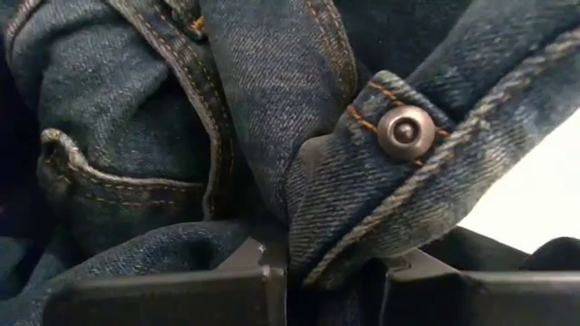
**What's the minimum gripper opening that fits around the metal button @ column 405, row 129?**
About 1.2 centimetres.

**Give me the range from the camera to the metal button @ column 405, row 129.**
About 6.6 centimetres.

